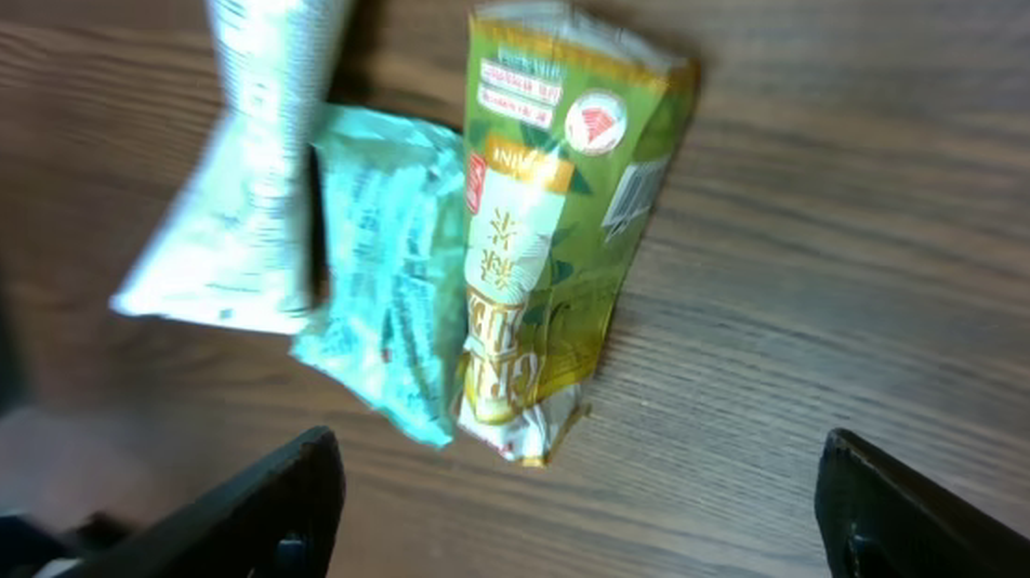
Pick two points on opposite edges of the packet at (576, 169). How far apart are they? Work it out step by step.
Physical size: about 13.0 cm
Edge pixels: (563, 432), (585, 16)
Apparent size = sqrt((585 - 563)^2 + (432 - 16)^2) = 417 px
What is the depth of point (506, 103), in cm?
15.2
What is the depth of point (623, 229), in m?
0.174
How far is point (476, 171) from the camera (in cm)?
15.9
